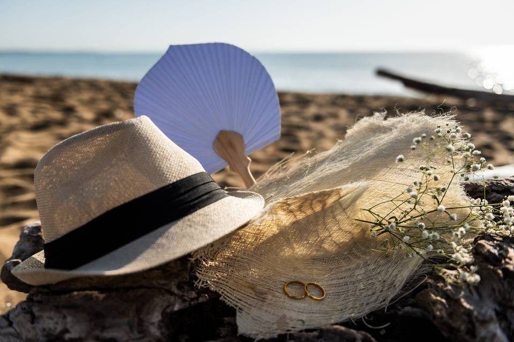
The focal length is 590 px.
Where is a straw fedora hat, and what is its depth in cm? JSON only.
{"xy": [125, 203], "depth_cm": 61.4}
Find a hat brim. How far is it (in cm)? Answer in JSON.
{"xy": [155, 242], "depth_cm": 59.3}
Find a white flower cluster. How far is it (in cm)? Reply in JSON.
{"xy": [440, 217], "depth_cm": 69.9}
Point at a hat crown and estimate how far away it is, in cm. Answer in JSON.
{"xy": [105, 172], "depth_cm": 63.0}
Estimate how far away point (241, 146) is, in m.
0.918
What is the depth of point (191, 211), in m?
0.628
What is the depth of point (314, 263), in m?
0.664
